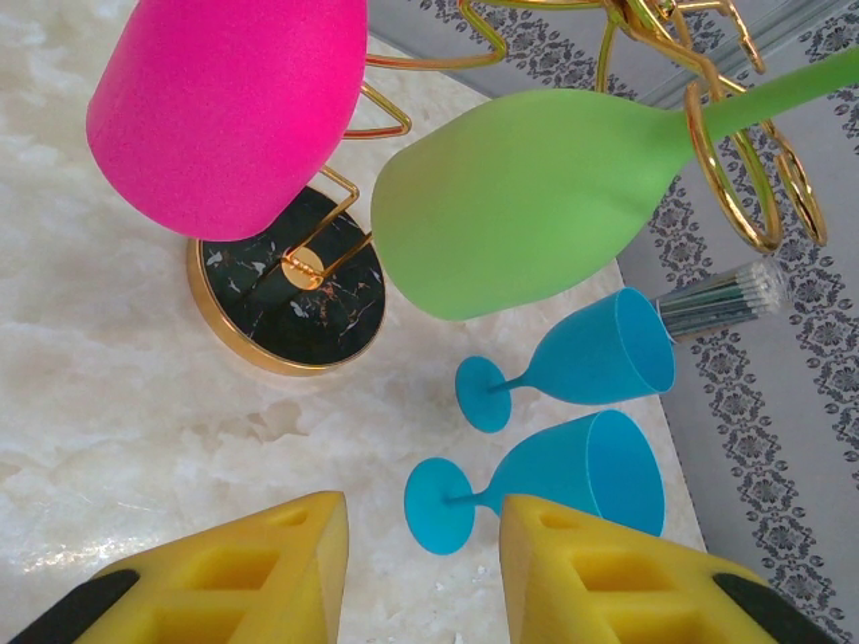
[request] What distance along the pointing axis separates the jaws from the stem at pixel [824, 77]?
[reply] Still 6.7 cm.
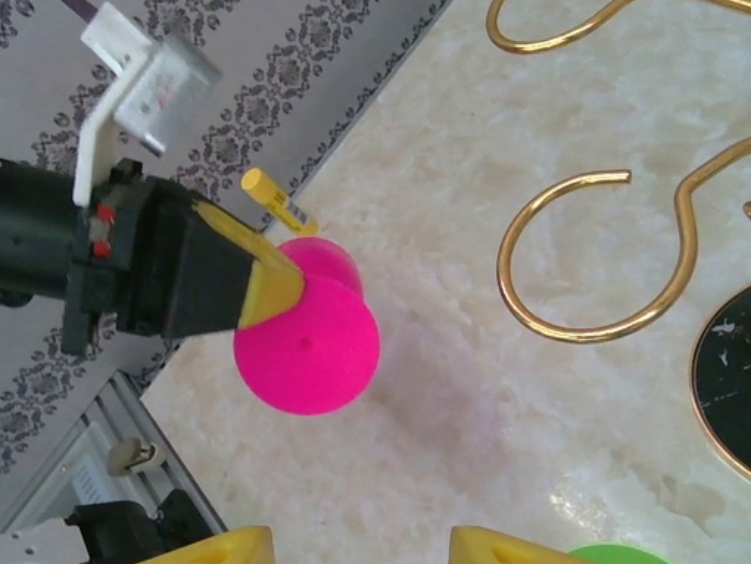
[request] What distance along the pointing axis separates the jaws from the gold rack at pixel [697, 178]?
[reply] Still 7.9 cm.
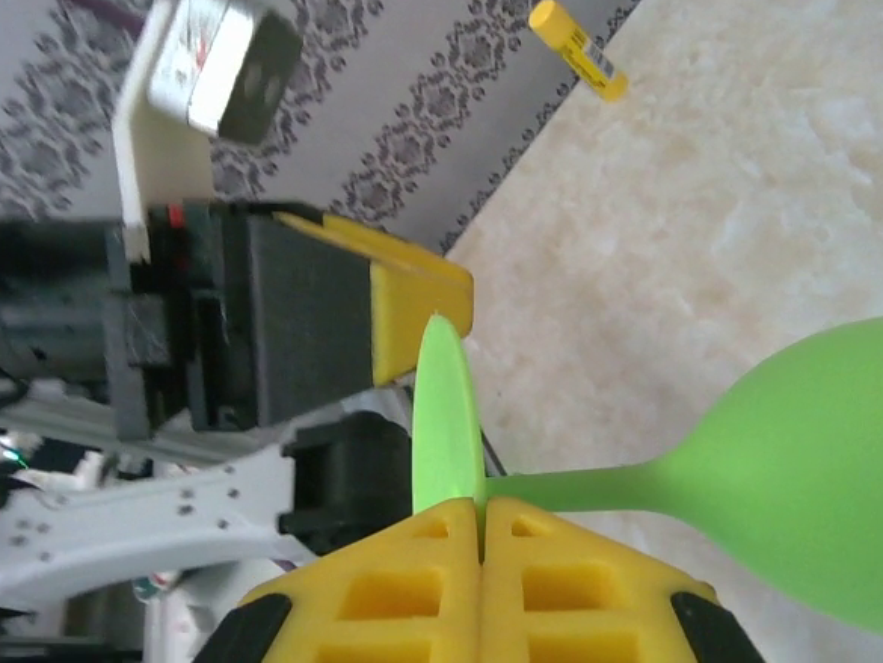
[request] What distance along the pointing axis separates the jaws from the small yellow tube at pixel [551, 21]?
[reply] Still 43.8 cm.
